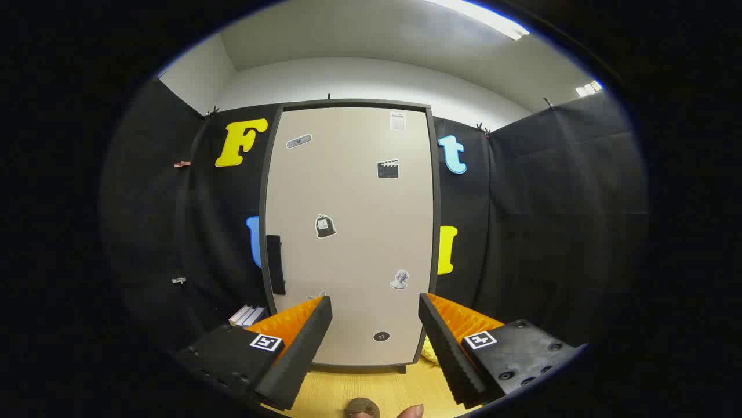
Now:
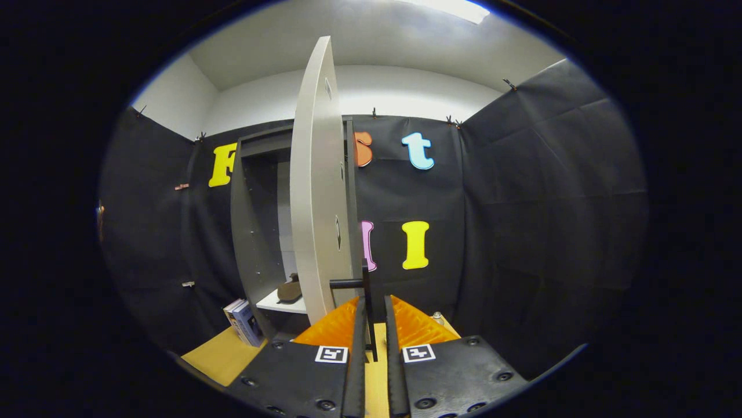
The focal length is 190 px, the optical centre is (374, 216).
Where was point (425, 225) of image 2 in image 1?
[454, 230]
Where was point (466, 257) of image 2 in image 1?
[485, 264]
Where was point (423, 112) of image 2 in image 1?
[453, 116]
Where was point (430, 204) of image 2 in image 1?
[457, 208]
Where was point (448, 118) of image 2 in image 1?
[479, 126]
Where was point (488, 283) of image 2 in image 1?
[506, 290]
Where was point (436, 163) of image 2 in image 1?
[467, 168]
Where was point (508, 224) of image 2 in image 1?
[533, 234]
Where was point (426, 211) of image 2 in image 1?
[452, 215]
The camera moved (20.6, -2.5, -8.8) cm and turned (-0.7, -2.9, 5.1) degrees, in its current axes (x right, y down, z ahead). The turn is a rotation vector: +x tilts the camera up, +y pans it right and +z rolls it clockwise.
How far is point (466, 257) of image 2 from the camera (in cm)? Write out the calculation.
Match in image 1: (485, 264)
Lens distortion: too large to triangulate
Estimated depth ≈ 109.5 cm
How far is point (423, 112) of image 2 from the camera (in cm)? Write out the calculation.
Match in image 1: (453, 116)
Lens distortion: too large to triangulate
Estimated depth ≈ 117.4 cm
